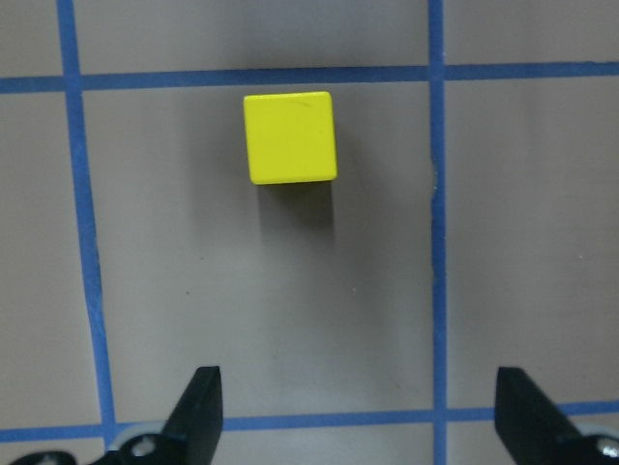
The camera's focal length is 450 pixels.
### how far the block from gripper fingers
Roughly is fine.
139mm

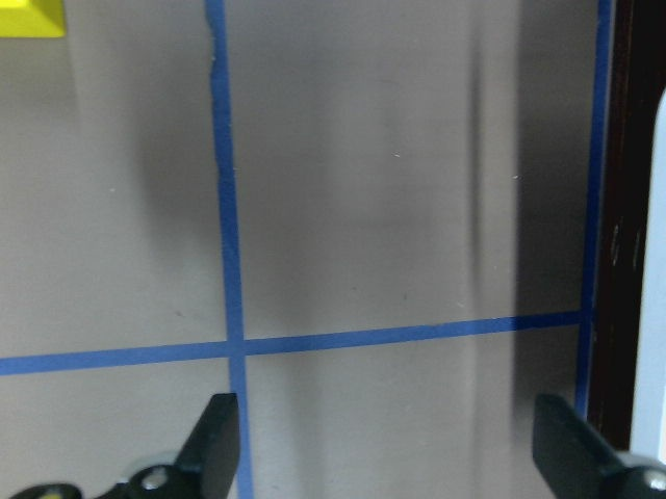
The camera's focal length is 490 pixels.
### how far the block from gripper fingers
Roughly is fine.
220mm

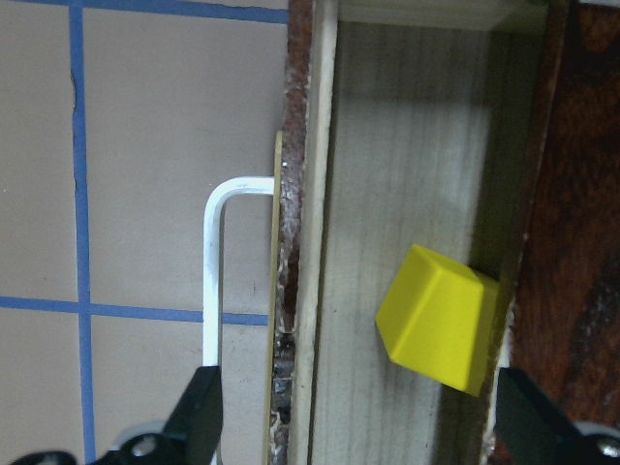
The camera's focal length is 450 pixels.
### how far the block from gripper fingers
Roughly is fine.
57mm

